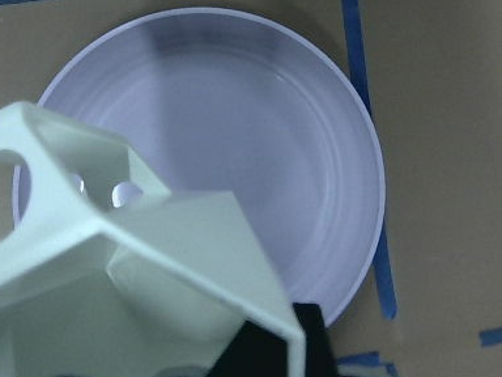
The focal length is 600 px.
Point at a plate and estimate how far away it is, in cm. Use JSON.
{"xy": [225, 100], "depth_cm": 34.3}
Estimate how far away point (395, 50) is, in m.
0.35
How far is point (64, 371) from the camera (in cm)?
17.7
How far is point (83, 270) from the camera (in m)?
0.19
